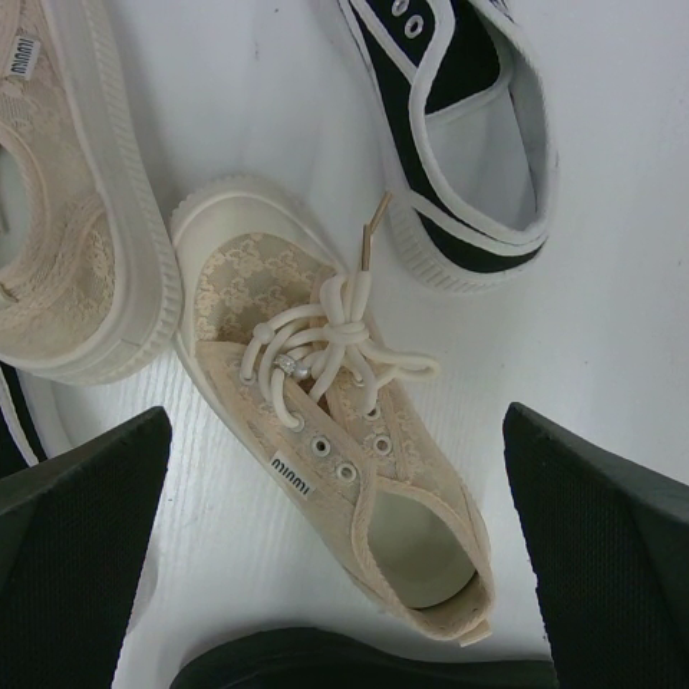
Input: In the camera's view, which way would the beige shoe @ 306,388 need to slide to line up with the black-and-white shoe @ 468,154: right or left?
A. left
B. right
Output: B
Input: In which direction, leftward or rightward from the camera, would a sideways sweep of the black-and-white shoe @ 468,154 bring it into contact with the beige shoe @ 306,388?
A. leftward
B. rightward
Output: A
